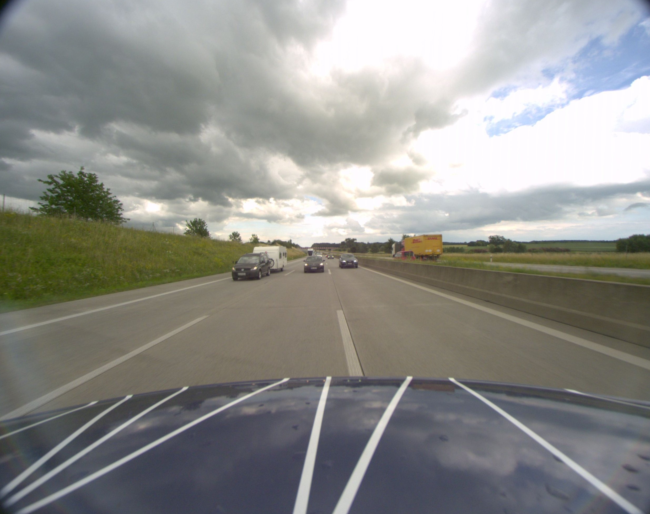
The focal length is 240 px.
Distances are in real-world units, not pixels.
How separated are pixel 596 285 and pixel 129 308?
1287 cm

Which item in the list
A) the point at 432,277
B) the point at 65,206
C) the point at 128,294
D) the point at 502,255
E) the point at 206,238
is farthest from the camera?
the point at 206,238

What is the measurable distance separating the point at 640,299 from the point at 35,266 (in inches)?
877

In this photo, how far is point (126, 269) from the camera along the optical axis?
17.5m

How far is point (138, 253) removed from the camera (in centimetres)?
2206

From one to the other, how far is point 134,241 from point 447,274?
28240 millimetres

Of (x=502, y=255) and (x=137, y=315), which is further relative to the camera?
(x=502, y=255)

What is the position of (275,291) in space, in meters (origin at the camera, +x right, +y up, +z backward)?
(-2.22, -1.58, -11.01)

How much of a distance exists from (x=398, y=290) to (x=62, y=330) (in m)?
10.4

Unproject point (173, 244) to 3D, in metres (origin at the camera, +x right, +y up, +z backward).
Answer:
(-18.74, 1.51, -30.04)

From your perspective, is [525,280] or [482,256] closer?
[525,280]

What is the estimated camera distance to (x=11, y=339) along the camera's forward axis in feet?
17.8

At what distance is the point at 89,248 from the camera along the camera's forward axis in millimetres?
18144

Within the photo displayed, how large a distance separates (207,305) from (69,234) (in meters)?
19.4

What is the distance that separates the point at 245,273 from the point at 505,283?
13180mm

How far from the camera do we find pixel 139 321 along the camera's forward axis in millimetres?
6572

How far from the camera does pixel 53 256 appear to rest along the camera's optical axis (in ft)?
47.7

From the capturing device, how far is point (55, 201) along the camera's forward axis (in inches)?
1065

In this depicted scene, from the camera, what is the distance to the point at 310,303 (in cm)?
809

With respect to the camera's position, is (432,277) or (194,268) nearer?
(432,277)

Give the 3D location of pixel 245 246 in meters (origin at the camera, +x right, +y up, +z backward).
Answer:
(-19.77, 2.70, -60.45)

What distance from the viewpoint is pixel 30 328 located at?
245 inches

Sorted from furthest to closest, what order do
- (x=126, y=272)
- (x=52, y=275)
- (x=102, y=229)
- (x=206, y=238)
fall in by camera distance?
(x=206, y=238), (x=102, y=229), (x=126, y=272), (x=52, y=275)
